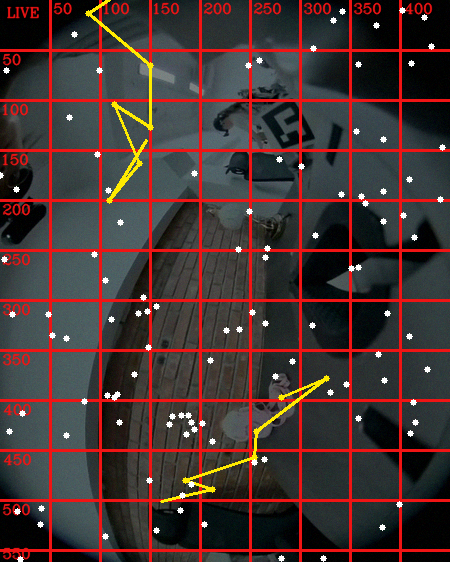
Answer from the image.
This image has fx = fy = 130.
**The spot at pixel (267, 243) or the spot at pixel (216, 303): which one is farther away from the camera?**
spot at pixel (267, 243)

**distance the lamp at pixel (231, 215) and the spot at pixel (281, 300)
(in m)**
0.443

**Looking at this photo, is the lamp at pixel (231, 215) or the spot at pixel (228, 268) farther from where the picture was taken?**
spot at pixel (228, 268)

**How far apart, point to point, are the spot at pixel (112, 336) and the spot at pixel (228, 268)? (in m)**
0.668

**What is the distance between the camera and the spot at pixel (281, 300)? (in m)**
0.518

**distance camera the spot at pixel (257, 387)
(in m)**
0.487

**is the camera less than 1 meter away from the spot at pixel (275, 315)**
yep

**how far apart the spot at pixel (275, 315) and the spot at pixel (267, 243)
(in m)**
0.505

